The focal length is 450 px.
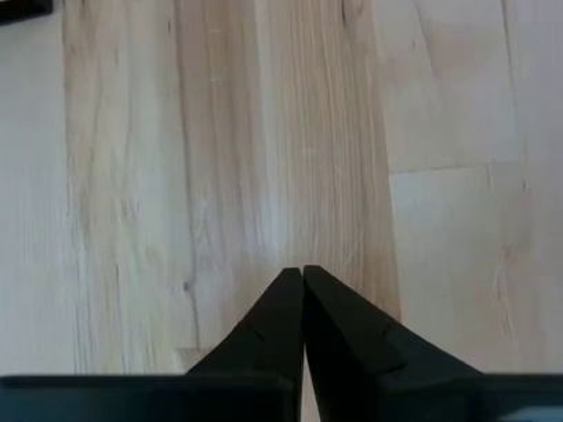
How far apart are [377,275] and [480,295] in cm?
3.5

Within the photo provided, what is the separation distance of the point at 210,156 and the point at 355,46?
0.07 m

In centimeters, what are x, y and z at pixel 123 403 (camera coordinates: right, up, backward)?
(-1.3, -1.5, -3.5)

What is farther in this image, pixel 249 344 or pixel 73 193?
pixel 73 193

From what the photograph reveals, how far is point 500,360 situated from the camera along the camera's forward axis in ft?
0.50

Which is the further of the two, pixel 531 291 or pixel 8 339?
pixel 8 339

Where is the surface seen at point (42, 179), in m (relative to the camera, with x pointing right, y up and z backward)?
(-0.106, 0.014, -0.191)

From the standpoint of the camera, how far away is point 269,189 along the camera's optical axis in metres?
0.17

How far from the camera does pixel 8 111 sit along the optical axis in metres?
0.20

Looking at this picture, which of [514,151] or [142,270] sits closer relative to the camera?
[514,151]

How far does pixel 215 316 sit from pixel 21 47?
0.15 m

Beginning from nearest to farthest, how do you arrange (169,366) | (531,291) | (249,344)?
(249,344) < (531,291) < (169,366)

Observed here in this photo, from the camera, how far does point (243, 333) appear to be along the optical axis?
0.232 feet

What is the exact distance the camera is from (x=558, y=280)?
0.499ft

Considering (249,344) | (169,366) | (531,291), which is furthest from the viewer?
(169,366)

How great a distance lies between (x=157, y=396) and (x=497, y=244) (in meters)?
0.15

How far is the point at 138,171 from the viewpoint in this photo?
0.18 metres

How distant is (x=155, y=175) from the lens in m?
0.18

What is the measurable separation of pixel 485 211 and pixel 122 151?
0.467 ft

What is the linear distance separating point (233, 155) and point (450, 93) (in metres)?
0.08

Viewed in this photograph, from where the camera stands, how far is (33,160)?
19.2 centimetres

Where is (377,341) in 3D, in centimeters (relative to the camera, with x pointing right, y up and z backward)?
(1.4, -2.0, -6.8)

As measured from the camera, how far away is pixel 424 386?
45 millimetres
